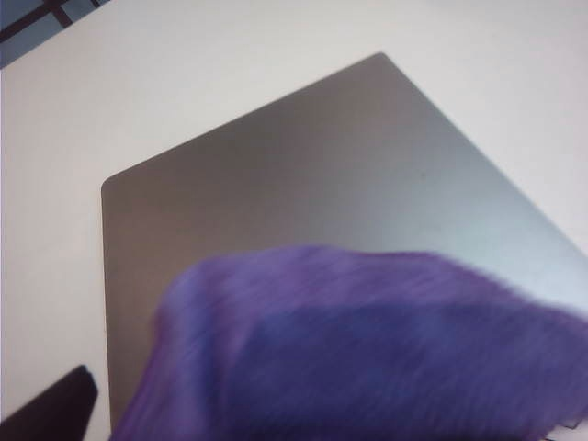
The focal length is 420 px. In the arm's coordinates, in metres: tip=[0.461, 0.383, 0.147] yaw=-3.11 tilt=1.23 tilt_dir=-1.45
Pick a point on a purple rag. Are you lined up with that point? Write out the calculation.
Purple rag: at (401, 334)
Where the gripper would land if it went straight down: (318, 439)
Error right in the picture ≈ 0.032 m
Error up in the picture ≈ 0.036 m
Picture right, in the arm's axes = (cos(yaw), sin(yaw)) = (cos(-3.11), sin(-3.11)) = (-1.000, -0.032)
Picture up, in the arm's axes = (-sin(yaw), cos(yaw)) = (0.032, -1.000)
Move = error right × picture right + error up × picture up = 0.032 × (-1.000, -0.032) + 0.036 × (0.032, -1.000) = (-0.031, -0.037) m
Goal = tip + move = (0.461, 0.383) + (-0.031, -0.037) = (0.430, 0.346) m
Length of the move = √((-0.031)² + (-0.037)²) = 0.048 m
Lined up (within 0.02 m)? 0.048 ≥ 0.02, so no
